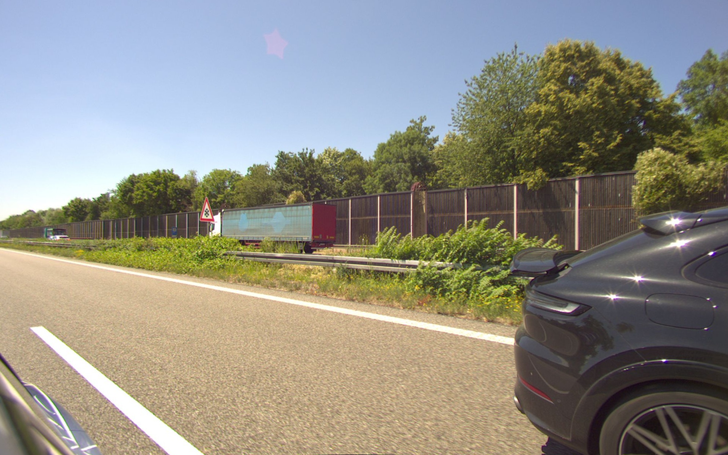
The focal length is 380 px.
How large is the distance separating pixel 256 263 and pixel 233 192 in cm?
4938

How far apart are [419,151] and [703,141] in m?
32.2

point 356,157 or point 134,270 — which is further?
point 356,157

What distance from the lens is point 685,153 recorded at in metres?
23.5

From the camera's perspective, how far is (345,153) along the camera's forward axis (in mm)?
73973

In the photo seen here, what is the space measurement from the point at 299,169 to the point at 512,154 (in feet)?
84.2

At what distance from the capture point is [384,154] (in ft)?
186

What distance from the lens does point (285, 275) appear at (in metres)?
11.8

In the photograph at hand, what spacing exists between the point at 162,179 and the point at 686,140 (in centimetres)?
7302

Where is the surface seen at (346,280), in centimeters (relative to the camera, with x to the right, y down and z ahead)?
(-29, 132, 948)

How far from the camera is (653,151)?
22114 mm

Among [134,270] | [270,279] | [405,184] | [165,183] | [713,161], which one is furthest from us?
[165,183]

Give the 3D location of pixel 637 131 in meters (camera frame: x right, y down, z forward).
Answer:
(18.47, -6.07, 25.02)

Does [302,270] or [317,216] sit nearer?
[302,270]

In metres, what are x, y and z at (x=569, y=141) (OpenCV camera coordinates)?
(13.90, -5.42, 24.90)

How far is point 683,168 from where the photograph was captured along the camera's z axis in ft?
70.4

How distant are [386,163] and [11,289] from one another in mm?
47937

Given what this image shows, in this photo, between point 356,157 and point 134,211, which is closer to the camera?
point 356,157

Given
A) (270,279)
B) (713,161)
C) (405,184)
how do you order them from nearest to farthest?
(270,279) → (713,161) → (405,184)

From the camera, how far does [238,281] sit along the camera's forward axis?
11076 millimetres

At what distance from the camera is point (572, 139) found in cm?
2485

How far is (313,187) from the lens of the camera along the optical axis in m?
45.9

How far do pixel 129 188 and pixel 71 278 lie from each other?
236 ft
